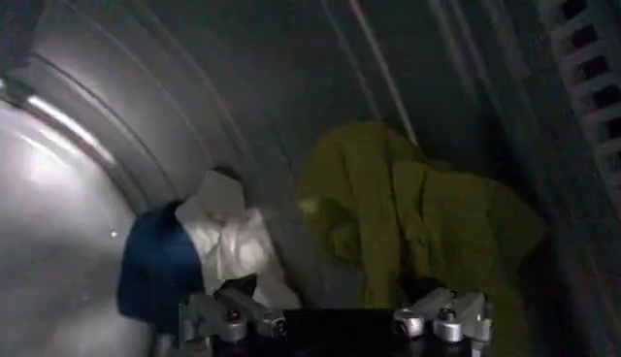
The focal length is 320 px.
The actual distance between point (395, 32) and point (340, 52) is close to 4.5 cm.
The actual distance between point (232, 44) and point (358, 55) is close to 11.6 cm.
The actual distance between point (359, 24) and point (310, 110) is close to 7.9 cm.
